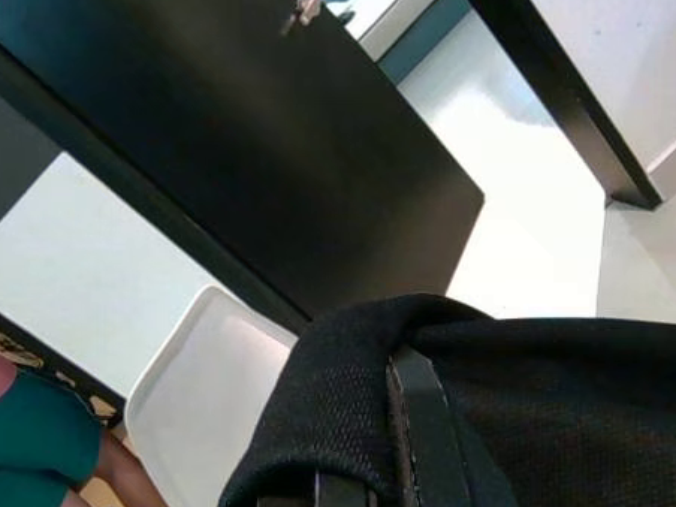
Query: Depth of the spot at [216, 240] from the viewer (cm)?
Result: 123.6cm
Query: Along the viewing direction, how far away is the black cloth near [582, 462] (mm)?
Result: 91mm
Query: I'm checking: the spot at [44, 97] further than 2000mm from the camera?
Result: No
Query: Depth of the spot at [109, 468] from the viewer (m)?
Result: 1.320m
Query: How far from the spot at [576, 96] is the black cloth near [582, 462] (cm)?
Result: 125.2cm
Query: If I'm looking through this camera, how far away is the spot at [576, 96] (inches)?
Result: 47.9in
